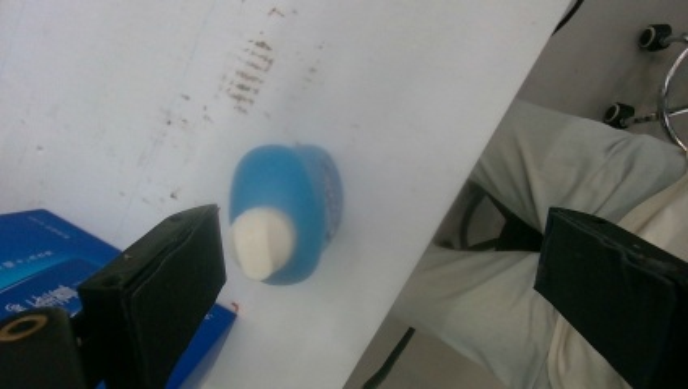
For this image, determine the depth of point <630, 355>. Report lengths in inches. Digits only.

2.7

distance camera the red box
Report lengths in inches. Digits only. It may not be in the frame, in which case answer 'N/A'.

N/A

Measure point <612, 170> to point <270, 146>, straight line. Report lengths in inches. Digits only.

16.3

